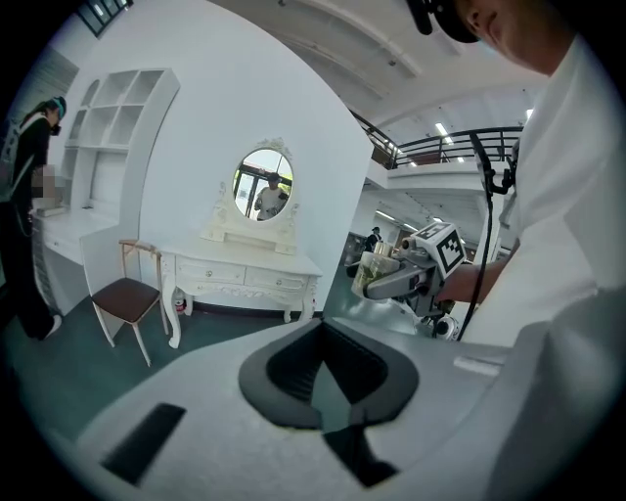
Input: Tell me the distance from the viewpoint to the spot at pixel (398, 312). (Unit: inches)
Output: 85.3 inches or so.
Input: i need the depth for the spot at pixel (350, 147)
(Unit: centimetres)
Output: About 120.2 centimetres.
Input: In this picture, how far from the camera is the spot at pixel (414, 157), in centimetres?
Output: 279.1 centimetres.
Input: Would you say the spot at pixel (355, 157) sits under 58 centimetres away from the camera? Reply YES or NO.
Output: NO
